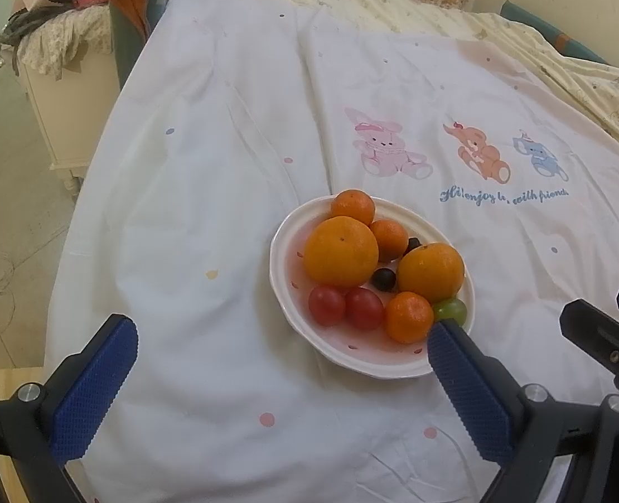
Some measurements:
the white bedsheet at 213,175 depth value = 33.8 centimetres
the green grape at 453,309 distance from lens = 27.1 centimetres
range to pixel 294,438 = 21.1 centimetres
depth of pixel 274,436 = 20.9 centimetres
